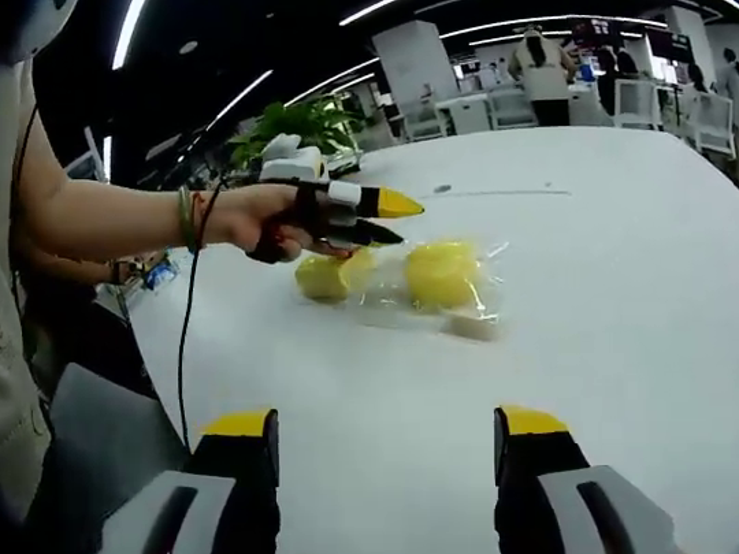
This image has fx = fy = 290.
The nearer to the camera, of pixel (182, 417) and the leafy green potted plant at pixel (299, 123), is pixel (182, 417).
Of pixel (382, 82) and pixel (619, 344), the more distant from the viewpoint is pixel (382, 82).
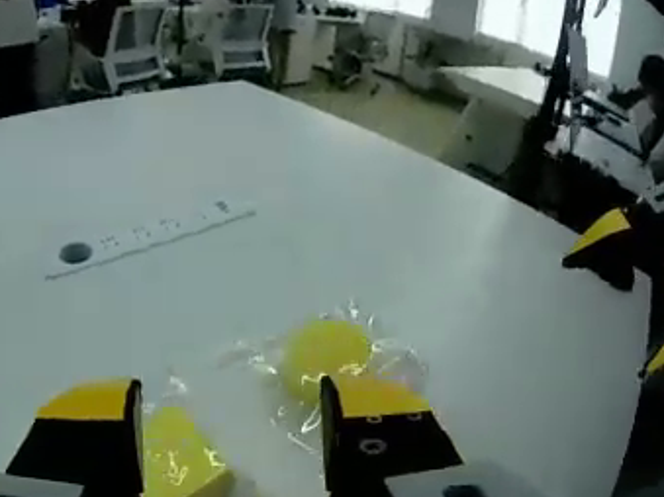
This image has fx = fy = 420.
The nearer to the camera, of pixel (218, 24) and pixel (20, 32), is pixel (20, 32).
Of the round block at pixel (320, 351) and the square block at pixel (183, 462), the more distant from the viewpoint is the round block.
